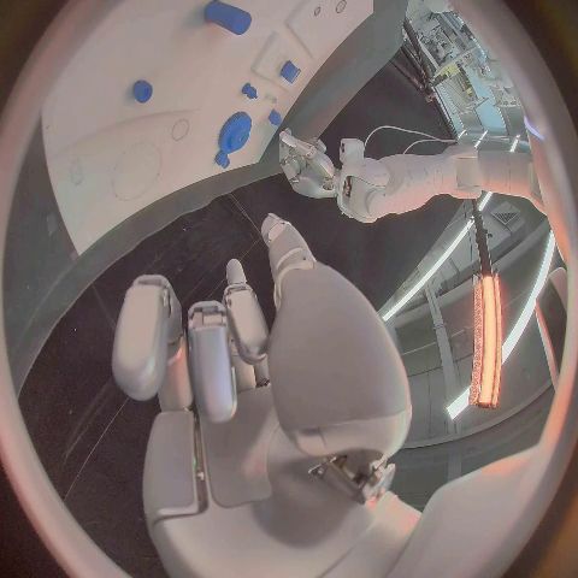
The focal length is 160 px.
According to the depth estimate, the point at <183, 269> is 0.661 meters from the camera.
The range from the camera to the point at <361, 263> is 1.052 meters.
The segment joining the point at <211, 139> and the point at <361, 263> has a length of 1.085 meters.
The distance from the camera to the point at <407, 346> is 2.179 meters.
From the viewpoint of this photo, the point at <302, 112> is 0.315 meters away.
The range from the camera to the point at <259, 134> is 0.271 meters.
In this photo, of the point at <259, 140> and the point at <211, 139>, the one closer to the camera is the point at <211, 139>.
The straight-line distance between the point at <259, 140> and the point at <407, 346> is 3.017 meters.
